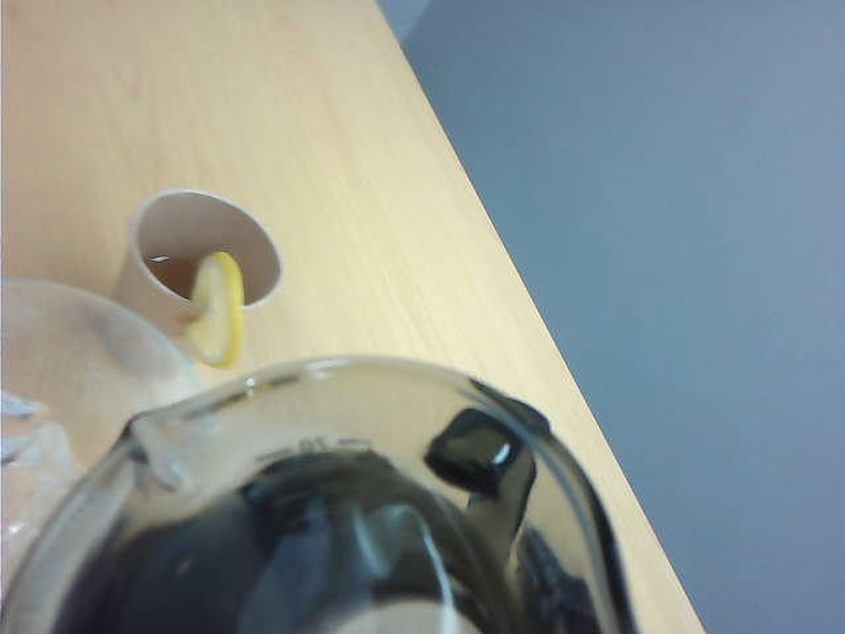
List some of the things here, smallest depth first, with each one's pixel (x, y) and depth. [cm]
- lemon slice: [215, 337]; 26.6 cm
- paper cup: [172, 231]; 32.4 cm

